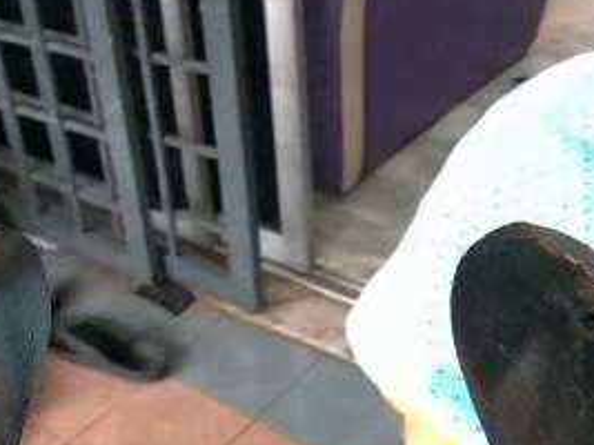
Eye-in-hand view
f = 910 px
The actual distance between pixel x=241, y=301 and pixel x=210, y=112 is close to 0.3 m.
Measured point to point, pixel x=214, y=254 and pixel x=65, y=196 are 0.3 m apart.
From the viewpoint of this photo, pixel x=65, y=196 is 1.4 m away.
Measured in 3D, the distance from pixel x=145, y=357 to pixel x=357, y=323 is 1.0 m.
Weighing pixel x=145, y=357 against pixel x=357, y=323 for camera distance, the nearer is pixel x=357, y=323.
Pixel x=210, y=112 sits 1.3 m from the camera.
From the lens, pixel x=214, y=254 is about 1.3 m away.
